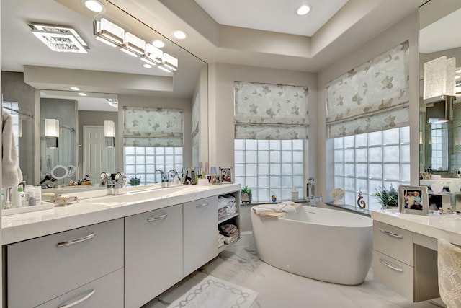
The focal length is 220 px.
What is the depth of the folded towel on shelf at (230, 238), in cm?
256.1
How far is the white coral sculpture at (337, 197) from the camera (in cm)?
298.0
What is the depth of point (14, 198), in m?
1.26
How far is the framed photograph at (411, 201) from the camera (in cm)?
173.4
